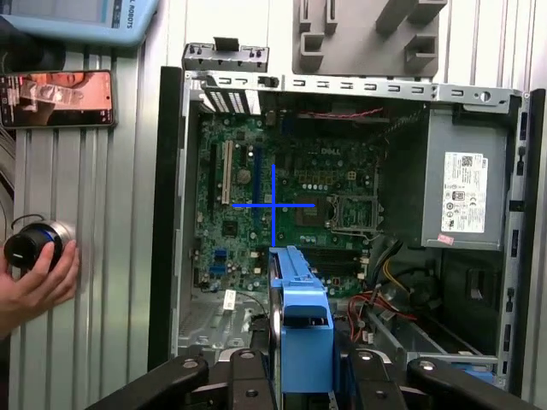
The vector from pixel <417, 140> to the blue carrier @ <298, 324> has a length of 28.2 centimetres.
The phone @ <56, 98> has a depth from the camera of 47.0 centimetres.
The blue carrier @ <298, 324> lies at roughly 13.8 centimetres from the camera.
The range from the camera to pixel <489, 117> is 31.9 centimetres.
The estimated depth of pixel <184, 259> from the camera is 40.7 centimetres.
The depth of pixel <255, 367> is 10.4 centimetres.
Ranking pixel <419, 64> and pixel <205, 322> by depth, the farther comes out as pixel <419, 64>.
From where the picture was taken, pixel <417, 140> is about 35.2 centimetres away.
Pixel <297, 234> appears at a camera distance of 46.9 centimetres.
